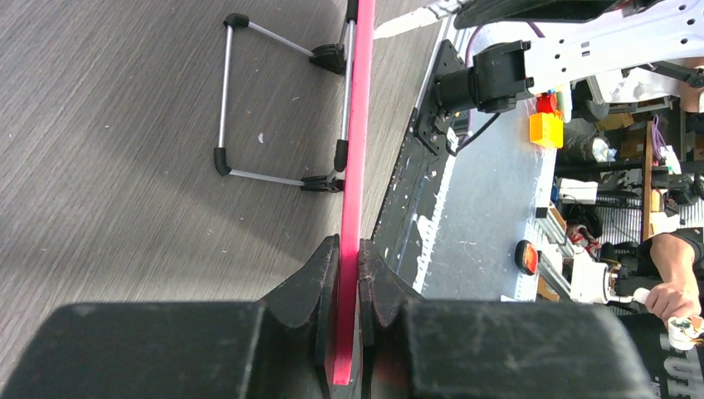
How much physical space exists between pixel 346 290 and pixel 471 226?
0.573 metres

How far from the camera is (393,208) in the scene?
0.499m

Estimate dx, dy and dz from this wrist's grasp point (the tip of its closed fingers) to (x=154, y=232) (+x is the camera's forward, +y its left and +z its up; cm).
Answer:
(13.9, 15.7, -0.7)

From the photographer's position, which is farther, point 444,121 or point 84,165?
point 444,121

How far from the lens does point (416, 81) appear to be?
0.550 meters

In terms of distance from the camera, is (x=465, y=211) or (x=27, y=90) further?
(x=465, y=211)

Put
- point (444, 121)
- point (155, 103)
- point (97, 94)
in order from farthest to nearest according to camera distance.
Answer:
point (444, 121) → point (155, 103) → point (97, 94)

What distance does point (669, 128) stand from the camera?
259.3 centimetres

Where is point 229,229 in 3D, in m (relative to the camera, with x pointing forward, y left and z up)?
(0.332, 0.113, -0.025)

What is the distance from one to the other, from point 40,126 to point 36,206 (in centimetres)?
5.4

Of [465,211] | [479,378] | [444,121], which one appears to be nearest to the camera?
[479,378]

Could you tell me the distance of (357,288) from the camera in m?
0.120

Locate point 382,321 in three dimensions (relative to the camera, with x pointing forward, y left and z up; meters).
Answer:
(0.064, -0.005, -0.021)

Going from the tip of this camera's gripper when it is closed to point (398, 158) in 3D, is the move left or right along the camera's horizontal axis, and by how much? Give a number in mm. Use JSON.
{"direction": "right", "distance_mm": 69}

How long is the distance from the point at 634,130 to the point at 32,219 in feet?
11.213

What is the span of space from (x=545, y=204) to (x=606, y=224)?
87.96 inches

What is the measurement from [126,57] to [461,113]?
51.7 cm

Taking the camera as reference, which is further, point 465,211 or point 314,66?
point 465,211

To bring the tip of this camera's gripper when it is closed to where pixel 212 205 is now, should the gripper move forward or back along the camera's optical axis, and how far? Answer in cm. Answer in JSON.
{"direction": "forward", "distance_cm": 17.3}

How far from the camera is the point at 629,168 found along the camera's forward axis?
8.298ft

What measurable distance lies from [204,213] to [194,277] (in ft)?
0.184

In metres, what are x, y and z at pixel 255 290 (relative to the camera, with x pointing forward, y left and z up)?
(0.349, 0.094, -0.086)

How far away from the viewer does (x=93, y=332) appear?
0.032m

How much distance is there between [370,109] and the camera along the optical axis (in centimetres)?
47.5

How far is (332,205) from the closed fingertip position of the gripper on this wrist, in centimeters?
27.3

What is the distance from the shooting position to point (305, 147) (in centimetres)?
39.6

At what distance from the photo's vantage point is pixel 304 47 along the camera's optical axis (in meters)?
0.398
